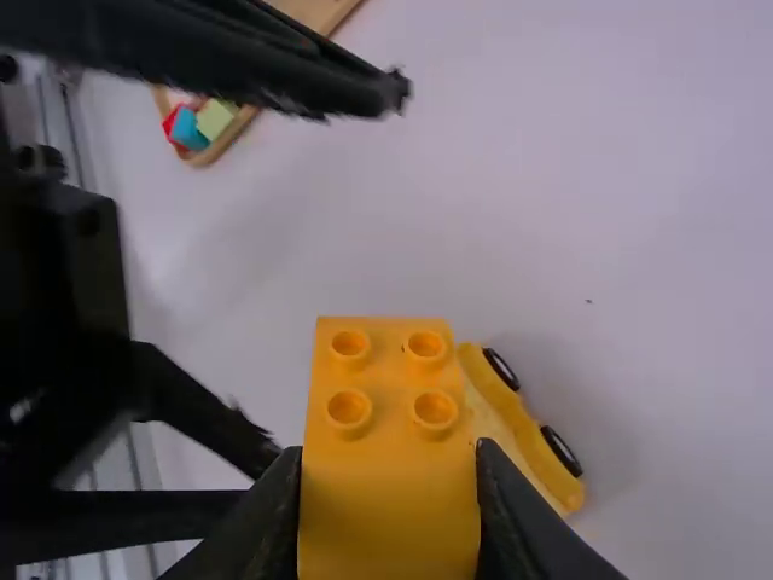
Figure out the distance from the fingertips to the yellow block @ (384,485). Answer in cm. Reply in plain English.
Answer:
The gap between the jaw tips and the yellow block @ (384,485) is about 1.3 cm.
